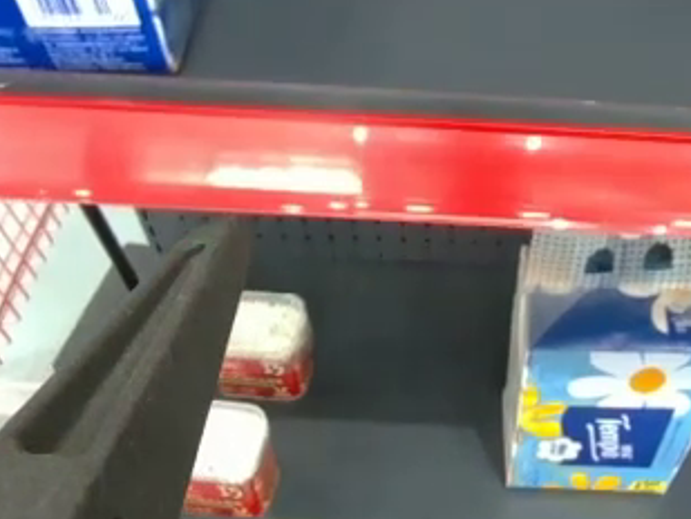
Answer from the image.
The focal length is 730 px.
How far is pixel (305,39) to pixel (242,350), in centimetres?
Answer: About 37.5 cm apart.
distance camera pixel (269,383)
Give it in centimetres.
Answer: Somewhere near 65.4 cm.
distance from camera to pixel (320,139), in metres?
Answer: Depth: 0.258 m.
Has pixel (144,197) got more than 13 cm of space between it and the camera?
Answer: Yes.
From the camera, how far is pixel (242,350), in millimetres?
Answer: It's 630 mm away.
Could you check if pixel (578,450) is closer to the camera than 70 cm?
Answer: Yes.
